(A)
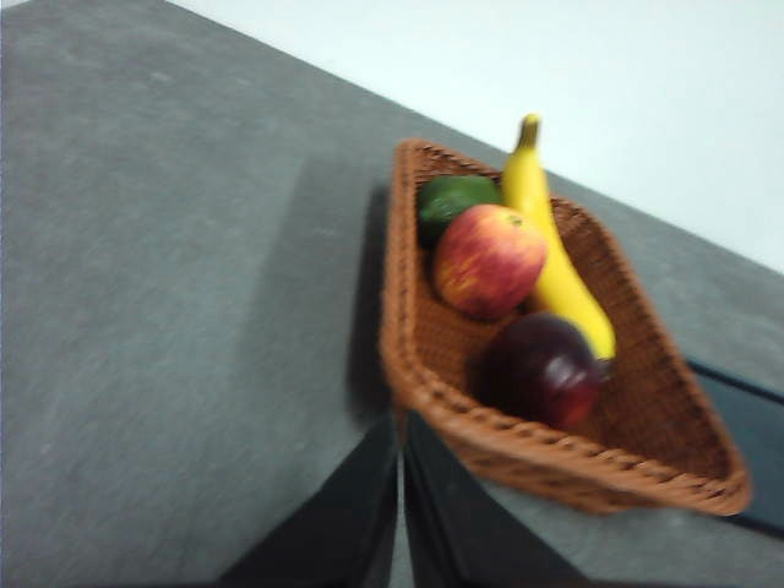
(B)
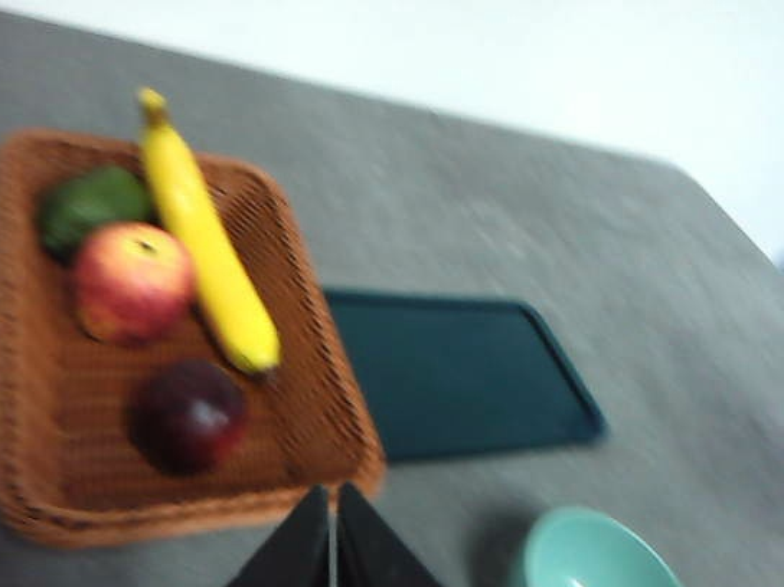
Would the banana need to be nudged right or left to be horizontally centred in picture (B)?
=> Right.
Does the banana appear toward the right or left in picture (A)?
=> Right.
